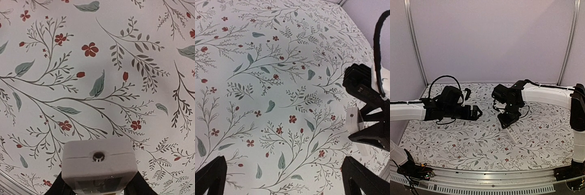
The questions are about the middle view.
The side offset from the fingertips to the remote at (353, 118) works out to 11 cm to the right.
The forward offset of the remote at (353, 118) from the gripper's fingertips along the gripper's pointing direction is 10 cm.
